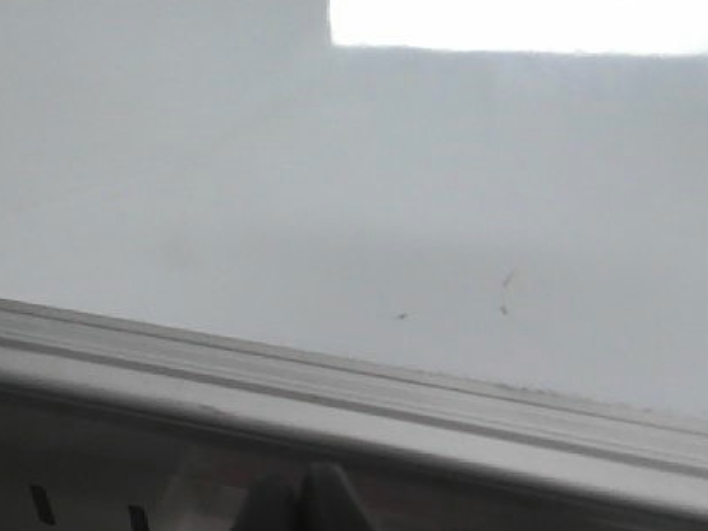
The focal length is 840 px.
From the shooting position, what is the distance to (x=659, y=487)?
0.593ft

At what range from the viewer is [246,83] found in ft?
0.683

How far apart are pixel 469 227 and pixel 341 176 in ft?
0.108

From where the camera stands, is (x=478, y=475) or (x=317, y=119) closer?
(x=478, y=475)

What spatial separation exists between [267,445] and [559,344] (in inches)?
2.80

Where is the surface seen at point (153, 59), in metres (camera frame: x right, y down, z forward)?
(-0.050, -0.052, 0.212)

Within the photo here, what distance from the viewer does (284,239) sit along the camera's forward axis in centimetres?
20.1

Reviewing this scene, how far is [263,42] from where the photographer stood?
0.209 meters

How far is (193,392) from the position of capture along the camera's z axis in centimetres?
19.3

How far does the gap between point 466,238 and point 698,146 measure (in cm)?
5.4

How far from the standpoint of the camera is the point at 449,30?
0.206m

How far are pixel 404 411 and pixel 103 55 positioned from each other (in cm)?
11.7

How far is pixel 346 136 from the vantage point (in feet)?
0.668

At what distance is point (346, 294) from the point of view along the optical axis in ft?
0.648

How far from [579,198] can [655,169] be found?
1.7 centimetres

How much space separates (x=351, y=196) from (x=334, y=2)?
0.159 ft

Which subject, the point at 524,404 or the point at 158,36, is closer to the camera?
the point at 524,404

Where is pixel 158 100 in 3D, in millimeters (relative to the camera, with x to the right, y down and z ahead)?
(-49, -41, 210)

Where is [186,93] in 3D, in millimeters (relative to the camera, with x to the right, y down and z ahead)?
(-42, -43, 209)

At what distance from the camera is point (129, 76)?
0.694 feet
